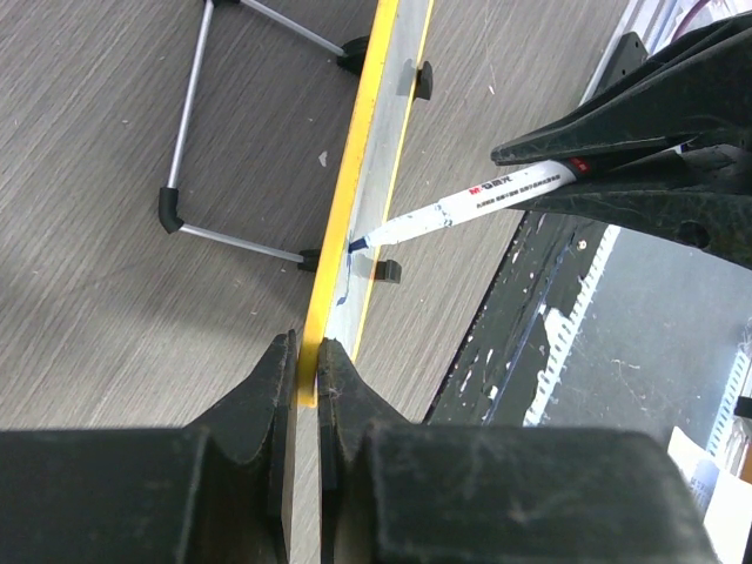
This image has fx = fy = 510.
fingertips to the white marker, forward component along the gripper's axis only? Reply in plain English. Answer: 5.4 cm or so.
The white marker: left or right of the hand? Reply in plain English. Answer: Right, that's it.
